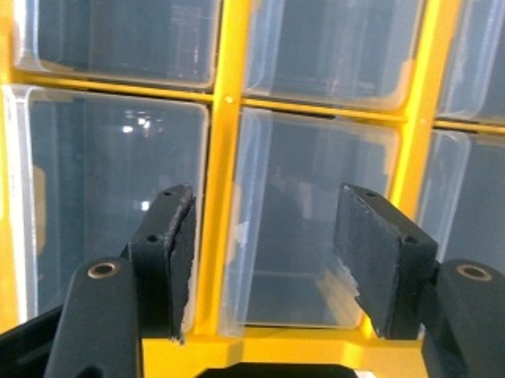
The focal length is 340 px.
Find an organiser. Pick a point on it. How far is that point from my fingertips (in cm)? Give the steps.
Where the fingertips would meet: at (265, 211), depth ≈ 11.4 cm
Organiser: at (139, 41), depth ≈ 14.9 cm
Forward = object depth - fingertip depth = 14.9 - 11.4 = 3.5 cm
Right of the fingertips ≈ -5.2 cm
Down from the fingertips ≈ -7.2 cm
Total distance = sqrt(forward^2 + right^2 + down^2) = sqrt(3.5^2 + (-5.2)^2 + (-7.2)^2) = 9.5 cm
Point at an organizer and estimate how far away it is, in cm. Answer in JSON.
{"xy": [330, 46], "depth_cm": 16.1}
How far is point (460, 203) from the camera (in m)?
0.186
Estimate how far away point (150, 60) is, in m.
0.151
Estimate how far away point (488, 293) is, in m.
0.061
